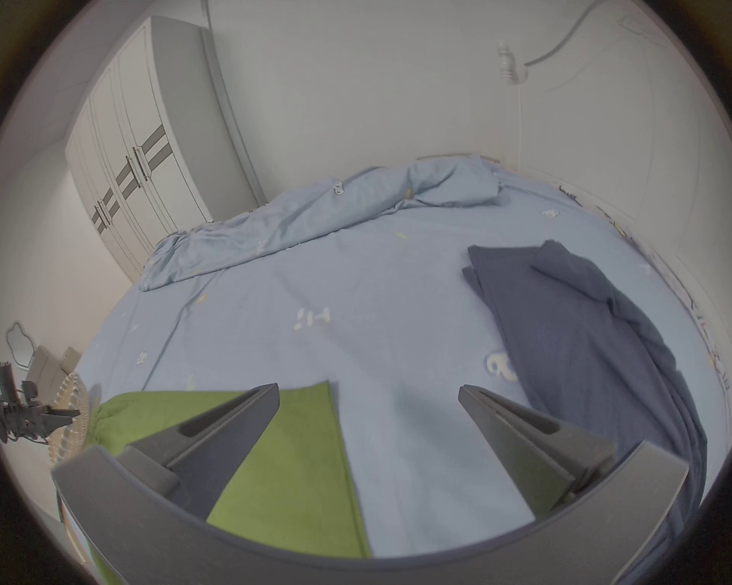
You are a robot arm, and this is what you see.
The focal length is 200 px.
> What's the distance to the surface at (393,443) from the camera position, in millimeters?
Approximately 128 millimeters.
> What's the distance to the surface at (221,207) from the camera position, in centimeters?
Approximately 95.5 centimeters.
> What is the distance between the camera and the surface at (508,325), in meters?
Approximately 0.170 meters.
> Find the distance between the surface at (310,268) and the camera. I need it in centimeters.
Approximately 33.2 centimeters.
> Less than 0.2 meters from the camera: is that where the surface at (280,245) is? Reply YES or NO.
NO.
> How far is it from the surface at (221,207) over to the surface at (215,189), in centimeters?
Approximately 11.8 centimeters.
